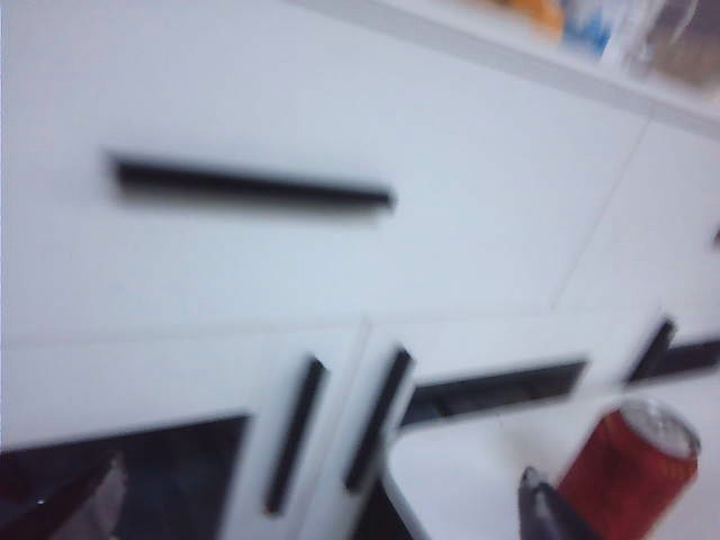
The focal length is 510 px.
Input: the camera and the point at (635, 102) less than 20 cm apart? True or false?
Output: False
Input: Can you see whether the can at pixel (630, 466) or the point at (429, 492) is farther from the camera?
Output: The point at (429, 492) lies farther out.
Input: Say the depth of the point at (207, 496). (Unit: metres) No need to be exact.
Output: Estimated at 0.37 m.
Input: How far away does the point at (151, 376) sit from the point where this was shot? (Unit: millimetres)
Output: Close to 302 mm.
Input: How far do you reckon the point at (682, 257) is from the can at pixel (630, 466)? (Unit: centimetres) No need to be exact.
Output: roughly 34 cm
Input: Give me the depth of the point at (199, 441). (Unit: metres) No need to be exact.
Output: I'd say 0.34 m.
